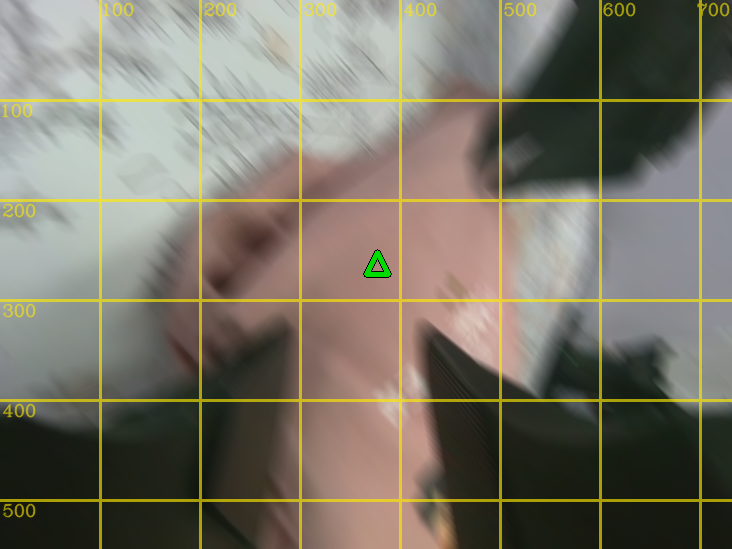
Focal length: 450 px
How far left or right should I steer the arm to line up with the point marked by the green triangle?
1.0cm to the right.
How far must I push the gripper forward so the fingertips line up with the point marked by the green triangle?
4.1cm.
